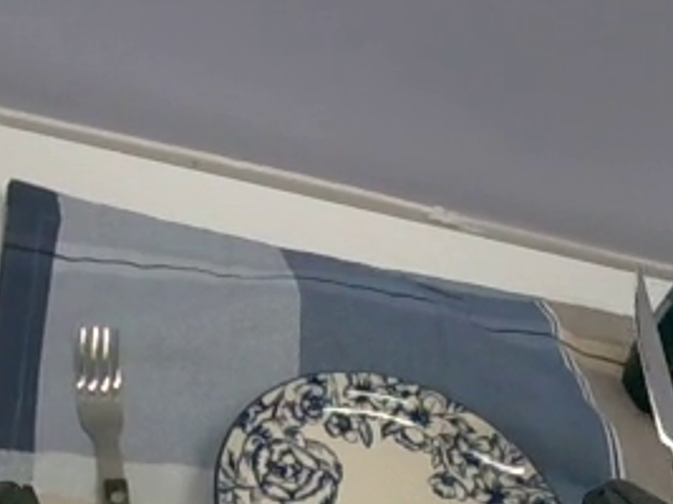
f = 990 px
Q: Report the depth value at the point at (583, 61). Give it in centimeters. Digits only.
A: 75.6
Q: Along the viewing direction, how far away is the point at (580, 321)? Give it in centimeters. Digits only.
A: 74.9
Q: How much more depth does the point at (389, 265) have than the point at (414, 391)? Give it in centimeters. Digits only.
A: 12.3
